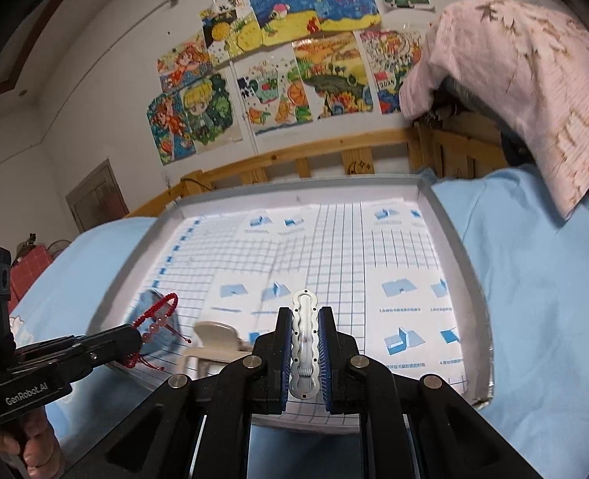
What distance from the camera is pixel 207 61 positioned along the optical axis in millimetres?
830

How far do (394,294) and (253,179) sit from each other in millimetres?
954

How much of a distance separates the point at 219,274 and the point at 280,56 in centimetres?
96.0

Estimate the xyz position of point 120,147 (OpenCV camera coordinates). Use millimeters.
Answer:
(-1055, -571, 1117)

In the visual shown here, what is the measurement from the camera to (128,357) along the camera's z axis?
0.389ft

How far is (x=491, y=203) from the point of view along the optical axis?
19.7 centimetres

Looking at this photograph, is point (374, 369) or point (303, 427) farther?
point (303, 427)

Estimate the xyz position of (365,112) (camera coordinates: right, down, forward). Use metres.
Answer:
(0.278, -0.513, 0.851)

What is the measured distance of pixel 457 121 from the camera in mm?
528

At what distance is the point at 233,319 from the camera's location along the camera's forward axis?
19.3 centimetres

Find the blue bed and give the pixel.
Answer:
[536, 302]

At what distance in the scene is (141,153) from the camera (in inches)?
43.94

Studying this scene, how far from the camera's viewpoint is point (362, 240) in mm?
228

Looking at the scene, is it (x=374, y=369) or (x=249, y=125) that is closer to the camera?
(x=374, y=369)

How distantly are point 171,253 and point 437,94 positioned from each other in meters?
0.693

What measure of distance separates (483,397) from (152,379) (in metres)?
0.235

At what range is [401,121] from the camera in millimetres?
834

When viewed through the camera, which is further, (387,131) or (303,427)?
(387,131)
